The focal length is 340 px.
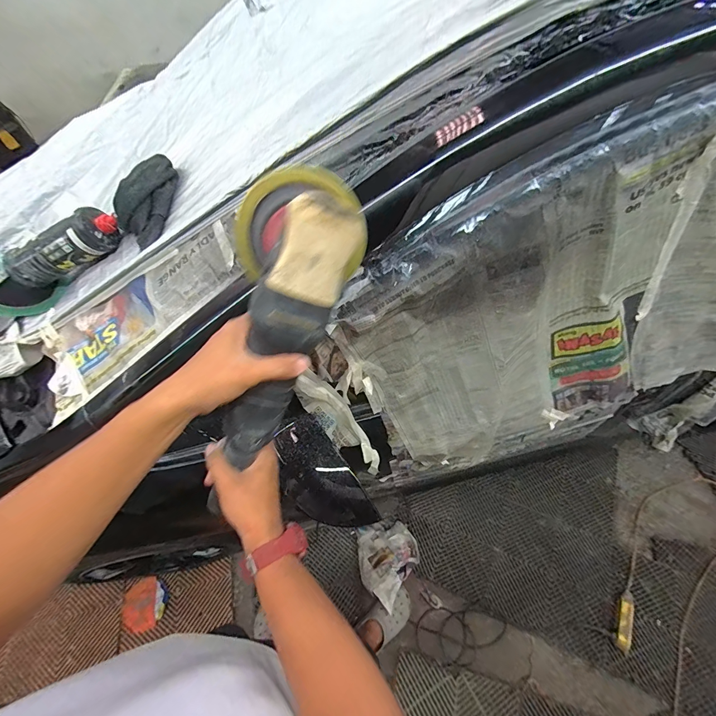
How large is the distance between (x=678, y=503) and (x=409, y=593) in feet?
3.732

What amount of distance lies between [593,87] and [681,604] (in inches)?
66.41

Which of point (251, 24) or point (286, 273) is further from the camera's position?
point (251, 24)

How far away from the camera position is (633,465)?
1493mm

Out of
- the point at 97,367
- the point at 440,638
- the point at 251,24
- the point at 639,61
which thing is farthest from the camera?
the point at 440,638

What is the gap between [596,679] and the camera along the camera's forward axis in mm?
1139

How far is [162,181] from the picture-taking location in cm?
62.7

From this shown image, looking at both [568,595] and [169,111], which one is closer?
[169,111]

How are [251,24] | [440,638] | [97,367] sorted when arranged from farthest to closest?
[440,638], [251,24], [97,367]

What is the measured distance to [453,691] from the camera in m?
1.143

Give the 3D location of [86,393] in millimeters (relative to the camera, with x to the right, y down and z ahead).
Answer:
(-475, 63, 601)

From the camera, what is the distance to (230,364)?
0.345 m

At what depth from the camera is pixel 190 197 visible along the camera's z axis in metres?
0.600

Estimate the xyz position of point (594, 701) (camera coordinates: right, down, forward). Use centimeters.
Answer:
(76.6, 111.3, 111.4)

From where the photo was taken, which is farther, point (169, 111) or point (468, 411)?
point (169, 111)

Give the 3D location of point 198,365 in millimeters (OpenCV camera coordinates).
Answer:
(-166, 8, 357)

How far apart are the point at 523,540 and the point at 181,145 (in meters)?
1.676

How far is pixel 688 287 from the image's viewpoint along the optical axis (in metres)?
0.591

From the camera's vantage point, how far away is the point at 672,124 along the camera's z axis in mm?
418

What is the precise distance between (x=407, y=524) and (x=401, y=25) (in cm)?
146.0

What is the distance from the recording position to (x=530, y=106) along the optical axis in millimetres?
421

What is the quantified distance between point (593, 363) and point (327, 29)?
0.764m

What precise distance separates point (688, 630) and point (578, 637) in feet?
1.223
